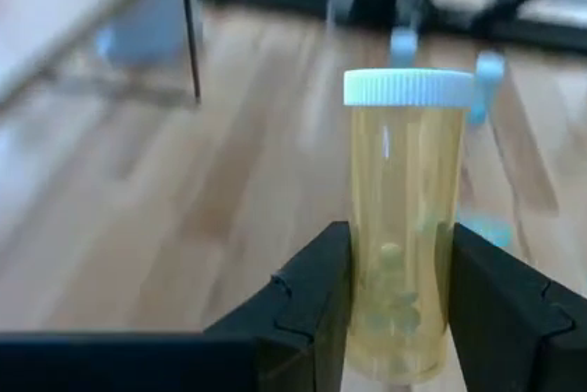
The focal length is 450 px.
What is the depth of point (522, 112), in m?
0.494
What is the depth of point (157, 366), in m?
0.034
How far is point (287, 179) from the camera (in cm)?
37.7
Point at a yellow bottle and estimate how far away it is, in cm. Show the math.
Location: (401, 219)
Edge pixels: (388, 382), (409, 68)
Size in the image = √((409 − 388)² + (382 − 68)²) = 315 px
Real size ≈ 6.6 cm
Depth = focal length × real size / size in the image = 450 × 6.6 / 315 = 9.4 cm
